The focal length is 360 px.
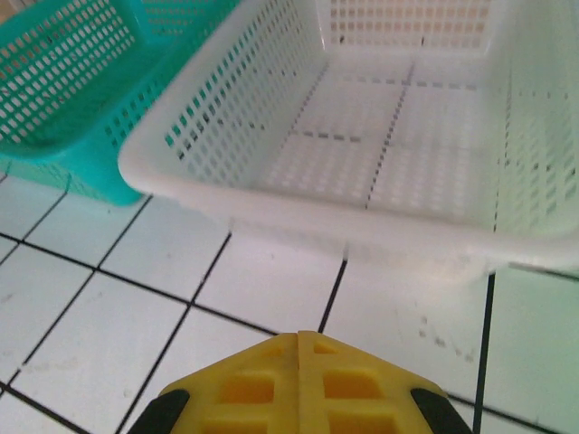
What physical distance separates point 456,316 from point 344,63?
1.029 ft

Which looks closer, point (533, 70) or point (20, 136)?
point (533, 70)

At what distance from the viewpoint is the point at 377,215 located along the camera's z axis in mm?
163

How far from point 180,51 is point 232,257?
179mm

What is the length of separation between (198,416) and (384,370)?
0.036 m

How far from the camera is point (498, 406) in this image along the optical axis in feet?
0.655

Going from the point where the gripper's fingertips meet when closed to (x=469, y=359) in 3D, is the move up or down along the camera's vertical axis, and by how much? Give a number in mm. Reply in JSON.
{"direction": "down", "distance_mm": 50}

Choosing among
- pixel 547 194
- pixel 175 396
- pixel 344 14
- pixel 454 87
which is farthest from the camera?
pixel 344 14

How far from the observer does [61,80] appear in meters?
0.444

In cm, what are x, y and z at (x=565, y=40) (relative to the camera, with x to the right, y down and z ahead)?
(18.0, -11.7, 23.1)

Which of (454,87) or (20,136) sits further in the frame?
(20,136)

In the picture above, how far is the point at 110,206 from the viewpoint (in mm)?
347

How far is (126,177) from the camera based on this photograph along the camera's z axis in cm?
20.9

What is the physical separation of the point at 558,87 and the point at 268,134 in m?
0.224

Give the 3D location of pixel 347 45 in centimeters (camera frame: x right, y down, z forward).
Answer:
(7.0, -20.9, 42.5)

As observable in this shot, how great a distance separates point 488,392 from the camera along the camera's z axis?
204mm

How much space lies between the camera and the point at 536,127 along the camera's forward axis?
0.231 meters

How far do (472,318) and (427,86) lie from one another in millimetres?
247

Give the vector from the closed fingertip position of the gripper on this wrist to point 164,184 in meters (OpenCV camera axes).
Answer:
(-0.071, -0.054, 0.104)

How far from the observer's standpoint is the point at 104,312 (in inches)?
10.93

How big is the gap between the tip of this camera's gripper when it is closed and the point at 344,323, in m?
0.157

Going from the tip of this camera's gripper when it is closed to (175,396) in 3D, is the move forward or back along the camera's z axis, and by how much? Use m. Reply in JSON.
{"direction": "back", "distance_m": 0.031}

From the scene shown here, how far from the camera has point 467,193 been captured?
0.920 feet

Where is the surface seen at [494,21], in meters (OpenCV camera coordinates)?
(0.206, -0.200, 0.354)

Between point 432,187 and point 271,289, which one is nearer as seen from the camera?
point 271,289

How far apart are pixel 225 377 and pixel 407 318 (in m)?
0.193

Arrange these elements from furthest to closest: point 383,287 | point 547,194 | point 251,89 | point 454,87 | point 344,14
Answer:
point 344,14 > point 454,87 > point 251,89 > point 383,287 > point 547,194
